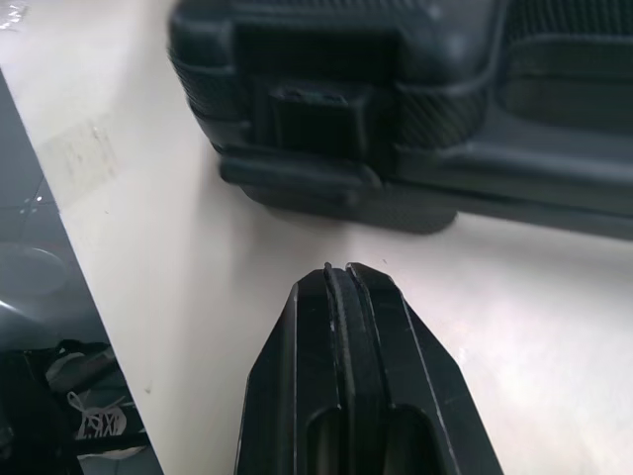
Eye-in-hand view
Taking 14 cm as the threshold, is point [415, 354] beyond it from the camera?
no
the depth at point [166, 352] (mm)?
106 mm
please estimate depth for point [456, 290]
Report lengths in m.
0.096 m
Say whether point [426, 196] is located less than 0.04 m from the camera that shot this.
no
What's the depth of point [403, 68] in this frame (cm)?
6.0 cm
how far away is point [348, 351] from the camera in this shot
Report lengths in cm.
6.2 cm
